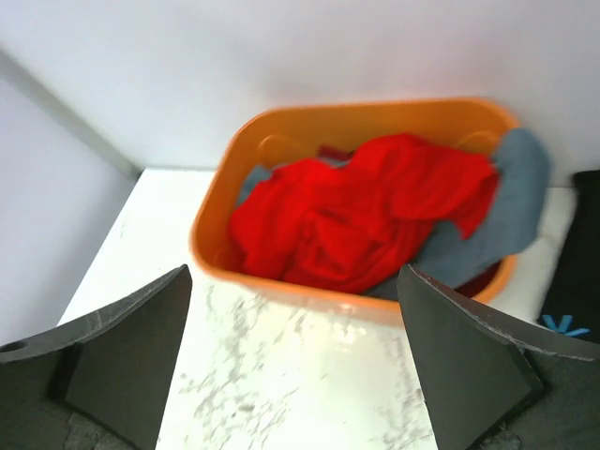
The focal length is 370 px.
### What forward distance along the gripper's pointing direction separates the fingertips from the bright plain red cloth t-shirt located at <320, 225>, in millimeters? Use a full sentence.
The gripper's remaining advance to be level with the bright plain red cloth t-shirt located at <320, 225> is 178 mm.

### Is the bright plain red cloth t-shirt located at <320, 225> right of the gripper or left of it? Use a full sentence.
From the hand's current position, the bright plain red cloth t-shirt located at <320, 225> is to the right.

